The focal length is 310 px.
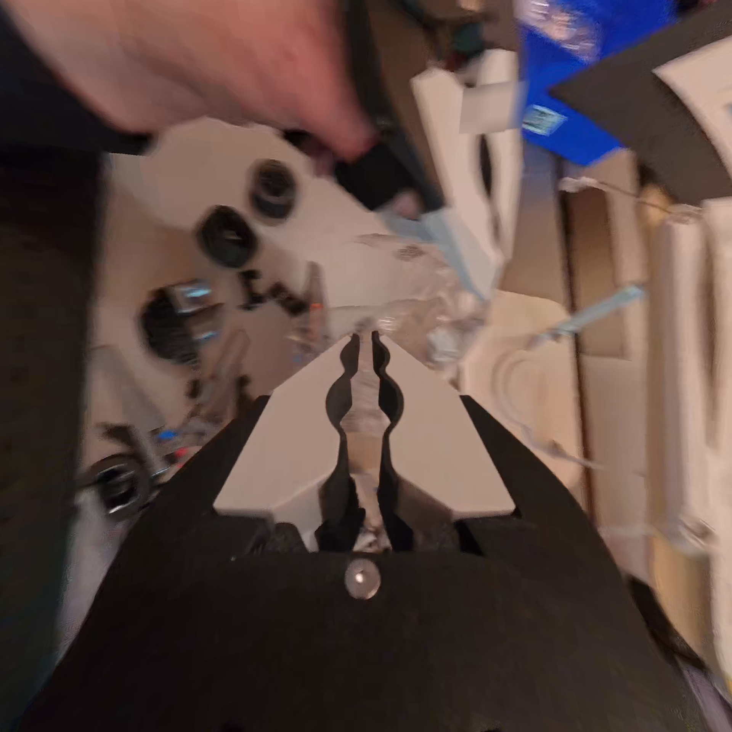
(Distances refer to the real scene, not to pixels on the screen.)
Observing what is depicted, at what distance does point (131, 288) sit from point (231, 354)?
0.089 m

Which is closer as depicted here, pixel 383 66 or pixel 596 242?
pixel 383 66

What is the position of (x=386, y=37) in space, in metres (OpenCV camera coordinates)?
(0.006, -0.097, 0.091)

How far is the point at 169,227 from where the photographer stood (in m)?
0.254

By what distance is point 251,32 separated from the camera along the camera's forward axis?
10.7cm

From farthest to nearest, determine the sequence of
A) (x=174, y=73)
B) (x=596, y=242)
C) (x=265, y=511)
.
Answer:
(x=596, y=242), (x=174, y=73), (x=265, y=511)

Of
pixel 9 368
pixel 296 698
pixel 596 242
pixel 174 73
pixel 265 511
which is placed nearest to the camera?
pixel 296 698

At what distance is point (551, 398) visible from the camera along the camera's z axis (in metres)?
0.374

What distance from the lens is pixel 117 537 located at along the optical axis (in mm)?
216

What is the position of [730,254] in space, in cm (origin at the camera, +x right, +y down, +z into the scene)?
(21.4, -6.5, 18.0)

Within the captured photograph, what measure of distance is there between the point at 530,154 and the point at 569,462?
1.345ft

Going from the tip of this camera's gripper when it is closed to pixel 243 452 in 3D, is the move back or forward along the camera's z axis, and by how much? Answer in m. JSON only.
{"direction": "back", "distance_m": 0.077}

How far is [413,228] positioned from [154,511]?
152 millimetres

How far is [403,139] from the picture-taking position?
105 millimetres

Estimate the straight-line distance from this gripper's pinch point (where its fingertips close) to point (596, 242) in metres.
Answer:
0.478

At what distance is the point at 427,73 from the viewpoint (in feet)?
0.337

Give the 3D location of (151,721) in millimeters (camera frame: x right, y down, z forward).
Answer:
(-26, 42, 37)

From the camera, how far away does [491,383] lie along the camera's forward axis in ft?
1.141

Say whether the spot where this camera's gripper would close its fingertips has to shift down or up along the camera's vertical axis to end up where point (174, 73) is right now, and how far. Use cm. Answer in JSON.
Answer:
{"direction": "up", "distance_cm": 10.7}

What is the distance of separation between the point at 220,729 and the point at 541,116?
546mm

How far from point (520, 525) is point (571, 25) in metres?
0.672

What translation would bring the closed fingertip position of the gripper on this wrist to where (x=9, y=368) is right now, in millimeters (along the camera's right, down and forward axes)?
(-227, 16, 43)

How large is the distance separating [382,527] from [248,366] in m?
0.171

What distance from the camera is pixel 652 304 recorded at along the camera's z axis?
0.690ft

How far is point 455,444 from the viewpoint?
79 millimetres

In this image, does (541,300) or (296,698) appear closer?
(296,698)

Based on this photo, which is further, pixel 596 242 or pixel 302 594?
pixel 596 242
